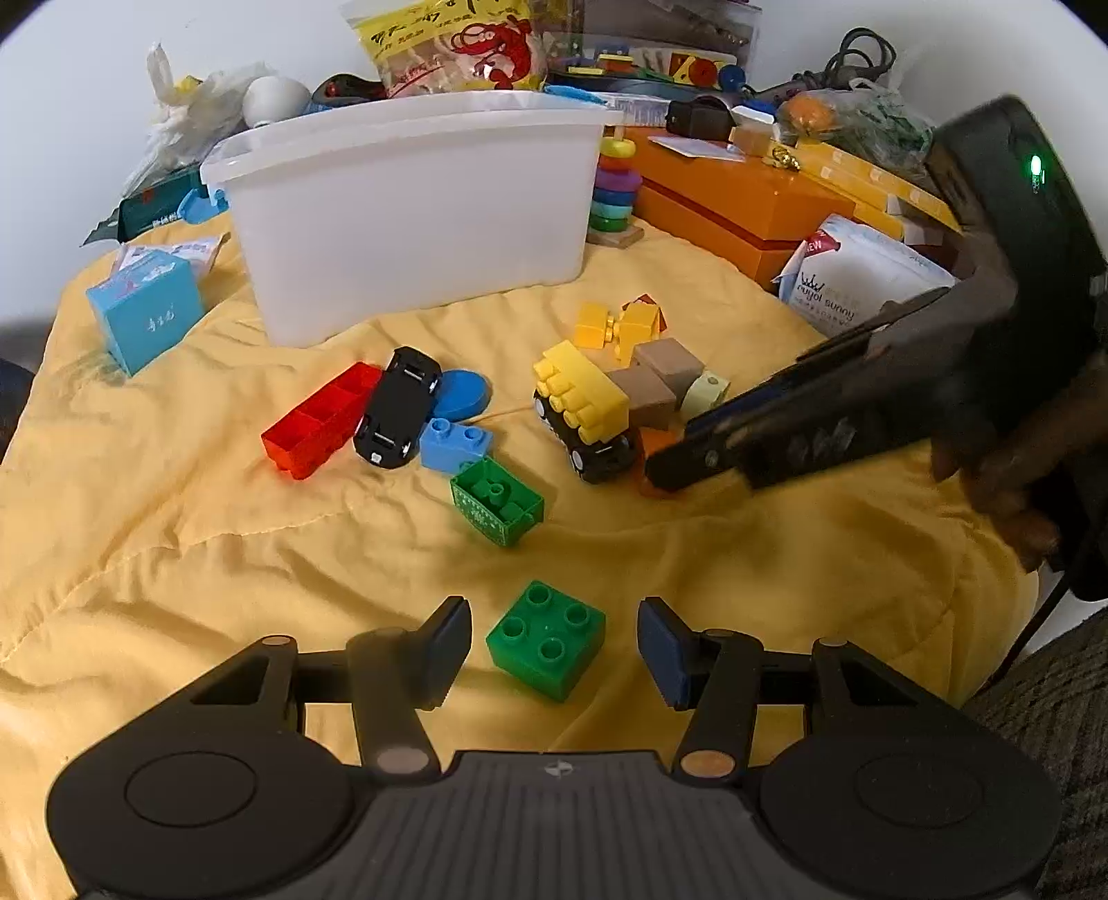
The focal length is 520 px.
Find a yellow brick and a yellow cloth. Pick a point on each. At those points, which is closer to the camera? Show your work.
Yellow brick: at (586, 398), depth ~ 22.3 cm
Yellow cloth: at (156, 545), depth ~ 18.9 cm
Comparison: 18.9 < 22.3
Closer: yellow cloth
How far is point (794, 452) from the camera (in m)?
0.15
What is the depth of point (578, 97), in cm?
30.7
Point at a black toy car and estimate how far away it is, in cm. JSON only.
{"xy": [386, 439], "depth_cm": 22.9}
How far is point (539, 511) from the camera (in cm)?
21.0
